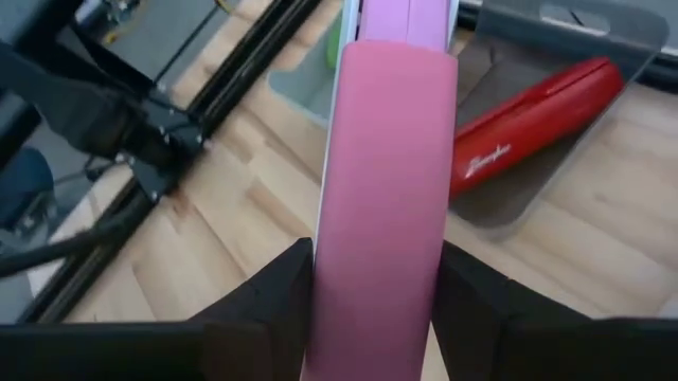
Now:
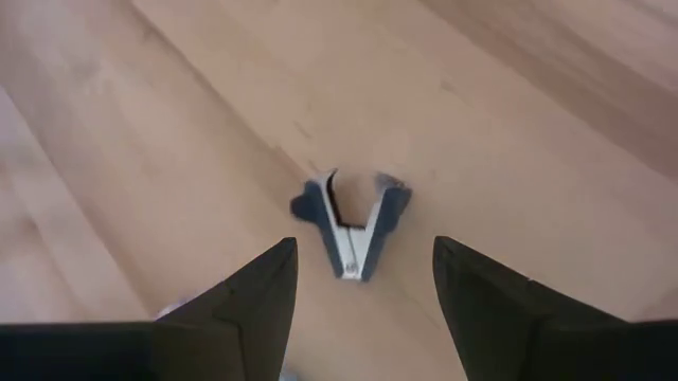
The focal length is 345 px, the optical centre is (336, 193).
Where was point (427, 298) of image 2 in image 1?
out of view
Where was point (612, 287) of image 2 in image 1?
out of view
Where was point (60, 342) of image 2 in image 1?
on the gripper
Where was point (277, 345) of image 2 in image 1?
on the gripper
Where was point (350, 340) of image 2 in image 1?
out of view
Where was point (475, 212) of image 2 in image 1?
out of view
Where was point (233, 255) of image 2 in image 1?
out of view
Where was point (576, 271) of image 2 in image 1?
out of view
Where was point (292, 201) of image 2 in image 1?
out of view
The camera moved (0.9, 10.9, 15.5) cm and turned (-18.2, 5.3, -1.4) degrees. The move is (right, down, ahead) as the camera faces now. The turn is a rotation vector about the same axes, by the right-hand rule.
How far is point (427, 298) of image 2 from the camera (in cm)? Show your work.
Match in image 1: out of view, so can't triangulate
Estimated depth: about 16.7 cm
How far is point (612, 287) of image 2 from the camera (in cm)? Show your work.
Match in image 1: out of view, so can't triangulate
Estimated depth: about 14.2 cm
